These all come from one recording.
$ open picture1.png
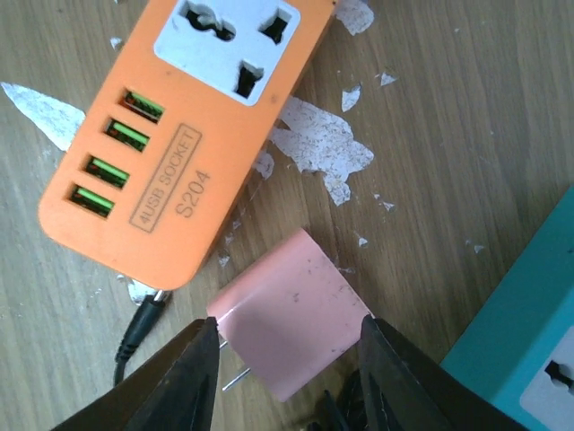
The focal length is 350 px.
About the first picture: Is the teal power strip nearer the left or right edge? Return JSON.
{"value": "right"}
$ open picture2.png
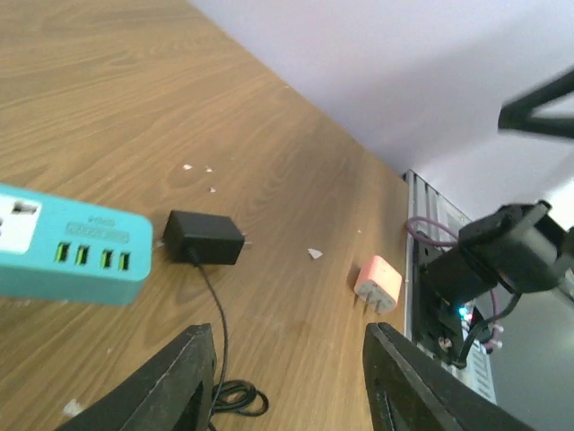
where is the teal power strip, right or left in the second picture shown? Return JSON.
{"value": "left"}
